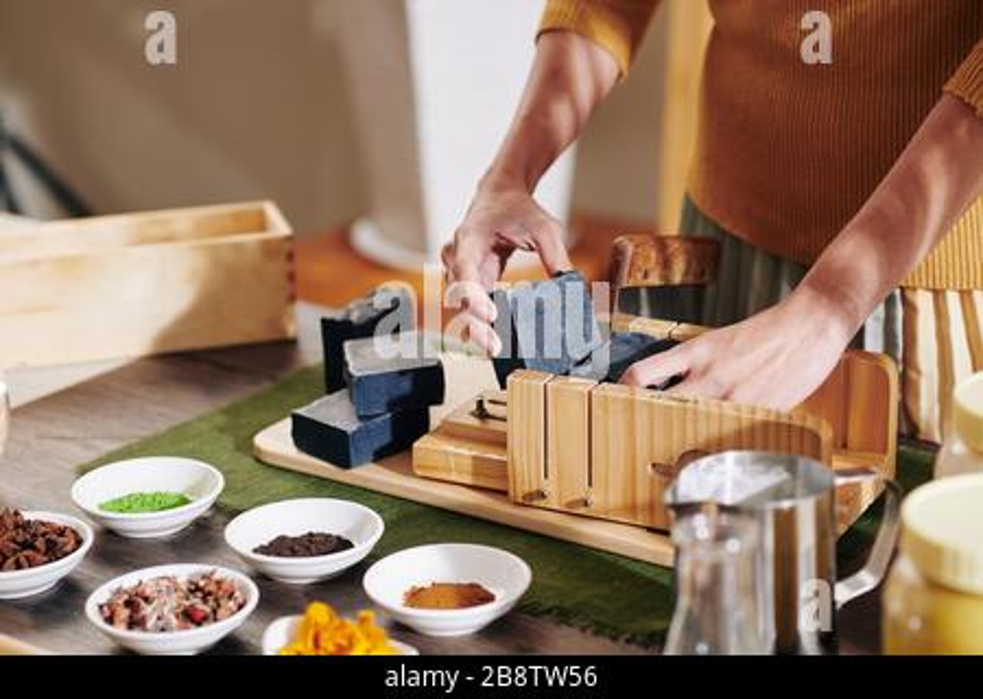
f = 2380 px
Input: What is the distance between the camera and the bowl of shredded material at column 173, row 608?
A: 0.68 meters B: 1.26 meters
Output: B
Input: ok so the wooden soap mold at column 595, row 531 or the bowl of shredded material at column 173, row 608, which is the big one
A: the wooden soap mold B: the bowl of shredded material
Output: A
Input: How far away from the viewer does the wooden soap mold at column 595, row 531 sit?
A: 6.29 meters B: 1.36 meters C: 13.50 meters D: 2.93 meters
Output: B
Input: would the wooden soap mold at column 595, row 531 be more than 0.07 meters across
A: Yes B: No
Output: A
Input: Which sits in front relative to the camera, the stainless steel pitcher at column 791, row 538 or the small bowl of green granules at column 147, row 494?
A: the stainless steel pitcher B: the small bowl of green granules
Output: A
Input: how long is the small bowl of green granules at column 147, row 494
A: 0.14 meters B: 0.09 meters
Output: B
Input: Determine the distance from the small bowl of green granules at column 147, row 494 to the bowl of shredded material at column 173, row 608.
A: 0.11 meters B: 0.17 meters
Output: B
